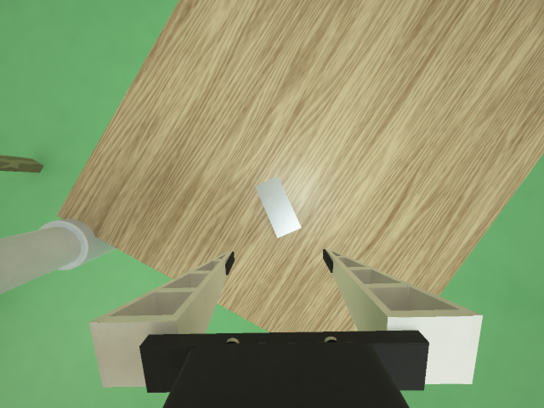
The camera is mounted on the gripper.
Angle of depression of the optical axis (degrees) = 83
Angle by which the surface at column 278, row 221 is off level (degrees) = 11
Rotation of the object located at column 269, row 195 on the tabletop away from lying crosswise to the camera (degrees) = 66
